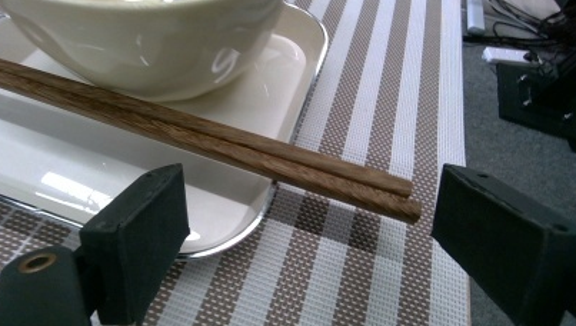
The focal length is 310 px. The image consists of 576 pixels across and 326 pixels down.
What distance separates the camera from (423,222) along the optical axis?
13.2 centimetres

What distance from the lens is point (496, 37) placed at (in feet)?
4.13

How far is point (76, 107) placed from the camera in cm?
11.9

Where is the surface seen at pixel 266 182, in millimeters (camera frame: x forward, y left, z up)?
(132, 9, -8)

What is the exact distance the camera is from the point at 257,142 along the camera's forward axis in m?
0.12

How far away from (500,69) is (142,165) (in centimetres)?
137.4

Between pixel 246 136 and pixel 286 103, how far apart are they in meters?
0.05

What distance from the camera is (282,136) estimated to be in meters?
0.14

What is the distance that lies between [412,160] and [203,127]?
0.318 feet

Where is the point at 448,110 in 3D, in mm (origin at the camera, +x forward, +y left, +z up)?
(169, -87, 28)

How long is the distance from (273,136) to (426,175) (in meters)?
0.07

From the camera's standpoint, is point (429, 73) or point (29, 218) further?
point (429, 73)

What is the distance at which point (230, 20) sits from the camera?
0.325ft

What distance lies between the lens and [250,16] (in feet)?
0.34

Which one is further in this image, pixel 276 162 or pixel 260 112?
pixel 260 112

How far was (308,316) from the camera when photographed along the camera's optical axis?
0.356 feet

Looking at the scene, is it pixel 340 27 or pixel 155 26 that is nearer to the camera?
pixel 155 26

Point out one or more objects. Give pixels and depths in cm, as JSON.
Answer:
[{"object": "striped placemat", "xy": [379, 99], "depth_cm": 17.0}, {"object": "chopsticks", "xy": [215, 139], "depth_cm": 11.6}]
